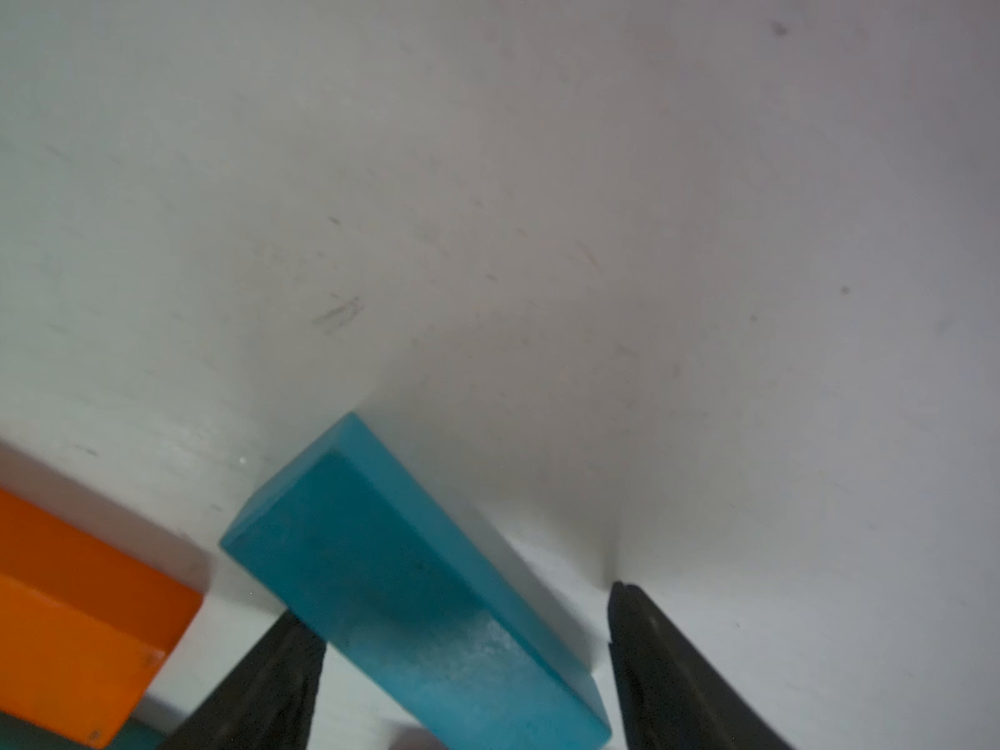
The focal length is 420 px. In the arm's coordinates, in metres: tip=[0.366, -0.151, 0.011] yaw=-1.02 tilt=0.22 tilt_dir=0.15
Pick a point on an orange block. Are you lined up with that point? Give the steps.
Orange block: pixel (23, 615)
Where the gripper would land: (474, 607)
Offset right in the picture ≈ -0.083 m
Offset up in the picture ≈ 0.014 m
Picture right, in the arm's axes = (cos(yaw), sin(yaw)) = (cos(-1.02), sin(-1.02)) = (0.523, -0.852)
Picture up, in the arm's axes = (-sin(yaw), cos(yaw)) = (0.852, 0.523)
Move = offset right × picture right + offset up × picture up = -0.083 × (0.523, -0.852) + 0.014 × (0.852, 0.523) = (-0.031, 0.078) m
New position = tip + move = (0.366, -0.151) + (-0.031, 0.078) = (0.335, -0.073) m
Length of the move = √((-0.031)² + 0.078²) = 0.084 m
Lined up (within 0.02 m)? 0.084 ≥ 0.02, so no
